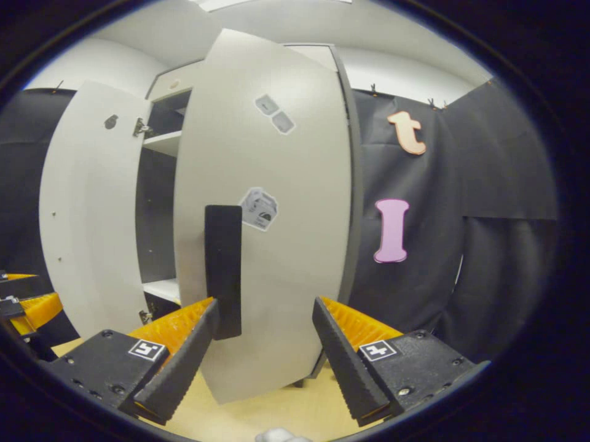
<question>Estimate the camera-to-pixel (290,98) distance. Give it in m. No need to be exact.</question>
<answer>about 0.27 m</answer>
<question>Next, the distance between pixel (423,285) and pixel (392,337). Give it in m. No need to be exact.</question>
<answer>about 0.99 m</answer>
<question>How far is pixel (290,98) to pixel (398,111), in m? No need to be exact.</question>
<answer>about 0.87 m</answer>
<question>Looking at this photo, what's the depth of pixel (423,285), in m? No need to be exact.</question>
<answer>about 0.80 m</answer>
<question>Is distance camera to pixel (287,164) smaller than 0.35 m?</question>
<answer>yes</answer>
